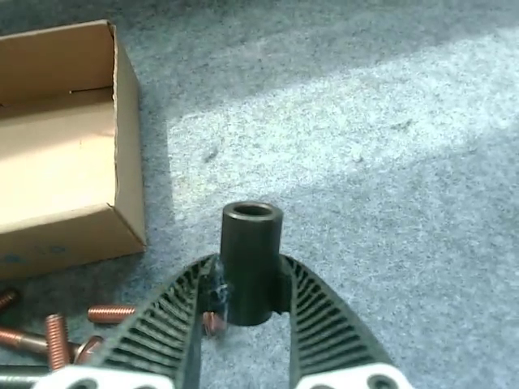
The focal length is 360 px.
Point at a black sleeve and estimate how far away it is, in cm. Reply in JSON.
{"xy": [250, 242], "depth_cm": 11.0}
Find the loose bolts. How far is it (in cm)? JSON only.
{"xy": [109, 314], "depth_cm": 19.3}
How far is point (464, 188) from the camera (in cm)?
23.4
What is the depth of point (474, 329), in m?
0.190
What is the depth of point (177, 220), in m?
0.228
